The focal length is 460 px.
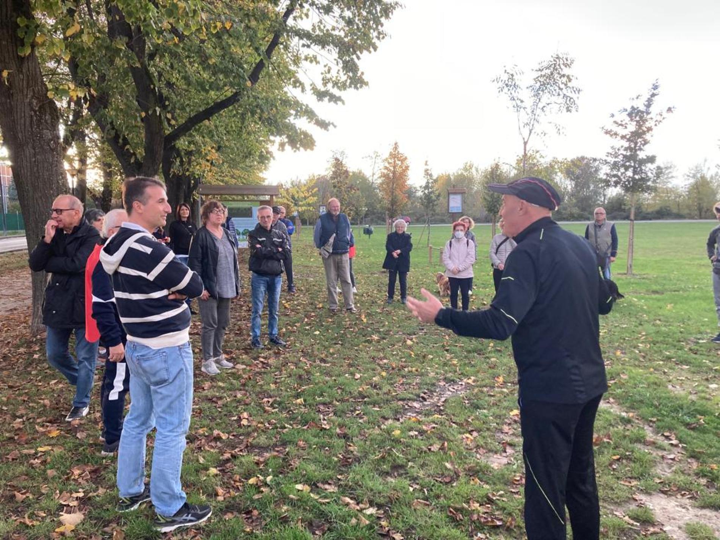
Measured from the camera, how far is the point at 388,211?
1176 inches

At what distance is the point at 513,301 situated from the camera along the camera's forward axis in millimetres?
2238

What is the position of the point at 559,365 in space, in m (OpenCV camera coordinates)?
(0.99, 0.48, 2.27)

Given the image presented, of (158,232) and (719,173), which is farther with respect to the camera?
(719,173)

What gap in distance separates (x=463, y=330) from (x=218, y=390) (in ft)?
13.8

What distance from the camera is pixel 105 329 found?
11.9 feet

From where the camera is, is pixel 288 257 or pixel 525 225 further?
pixel 288 257

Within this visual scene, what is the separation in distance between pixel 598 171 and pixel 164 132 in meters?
15.2

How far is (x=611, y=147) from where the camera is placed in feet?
48.6

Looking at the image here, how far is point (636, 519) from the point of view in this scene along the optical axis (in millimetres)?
3289

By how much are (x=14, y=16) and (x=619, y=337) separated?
414 inches

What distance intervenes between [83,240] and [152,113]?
6.37 m

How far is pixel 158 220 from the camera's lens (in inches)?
116

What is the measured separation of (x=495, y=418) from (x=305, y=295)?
7503mm

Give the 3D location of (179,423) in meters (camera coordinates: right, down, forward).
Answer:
(-1.17, 1.00, 2.98)

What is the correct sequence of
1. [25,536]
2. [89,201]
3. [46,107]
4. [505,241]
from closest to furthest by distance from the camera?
1. [25,536]
2. [46,107]
3. [505,241]
4. [89,201]

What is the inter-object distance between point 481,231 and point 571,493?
4489cm

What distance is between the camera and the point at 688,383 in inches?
231

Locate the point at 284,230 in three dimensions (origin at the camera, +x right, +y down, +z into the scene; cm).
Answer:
(-154, -81, 935)

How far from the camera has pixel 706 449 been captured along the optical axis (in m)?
4.25

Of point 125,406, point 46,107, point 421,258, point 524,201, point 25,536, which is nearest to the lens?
point 524,201

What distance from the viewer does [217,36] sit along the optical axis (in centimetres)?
891

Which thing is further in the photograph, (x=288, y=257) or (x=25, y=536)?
(x=288, y=257)
